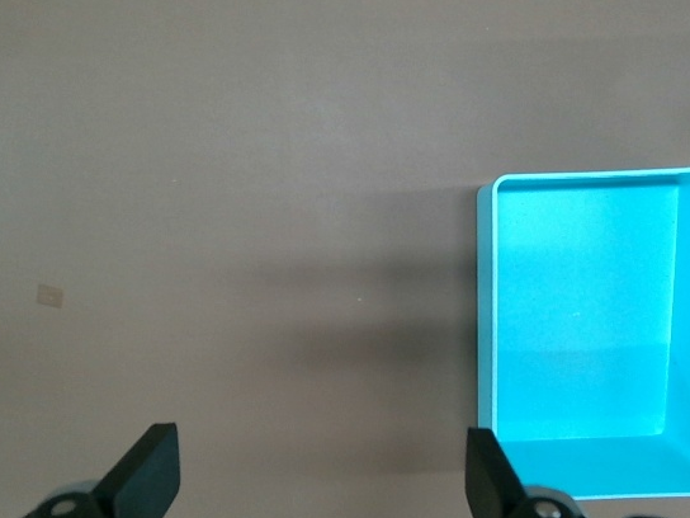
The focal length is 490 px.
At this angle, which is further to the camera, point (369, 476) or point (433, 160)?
point (369, 476)

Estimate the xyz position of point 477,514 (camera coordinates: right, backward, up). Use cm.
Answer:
(3.6, -13.2, -7.0)

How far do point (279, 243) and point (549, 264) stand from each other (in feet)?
0.99

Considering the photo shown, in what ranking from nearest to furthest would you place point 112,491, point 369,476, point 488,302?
point 112,491 < point 488,302 < point 369,476

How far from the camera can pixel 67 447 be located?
59.2 cm

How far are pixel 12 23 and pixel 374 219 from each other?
43.3 centimetres

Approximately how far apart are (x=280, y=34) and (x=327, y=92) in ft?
0.25

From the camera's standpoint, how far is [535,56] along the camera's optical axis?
0.51m

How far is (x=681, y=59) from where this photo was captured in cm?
50.3

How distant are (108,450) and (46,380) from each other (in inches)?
4.33

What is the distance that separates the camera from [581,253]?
53.5 centimetres

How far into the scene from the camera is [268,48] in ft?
1.69

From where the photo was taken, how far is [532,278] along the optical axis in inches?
21.32

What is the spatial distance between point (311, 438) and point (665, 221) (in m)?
0.47

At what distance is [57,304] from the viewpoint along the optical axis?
1.856ft

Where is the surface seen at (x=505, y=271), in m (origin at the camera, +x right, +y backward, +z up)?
(0.179, -0.541, -0.013)

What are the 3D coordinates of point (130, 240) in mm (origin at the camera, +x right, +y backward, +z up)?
(-239, -552, 20)

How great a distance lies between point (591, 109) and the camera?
0.51 m

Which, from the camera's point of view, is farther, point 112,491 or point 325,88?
point 325,88

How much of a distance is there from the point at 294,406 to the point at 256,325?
106 mm

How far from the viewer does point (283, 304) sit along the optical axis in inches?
21.92

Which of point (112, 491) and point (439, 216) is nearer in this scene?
point (112, 491)

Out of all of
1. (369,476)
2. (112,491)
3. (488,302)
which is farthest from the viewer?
(369,476)
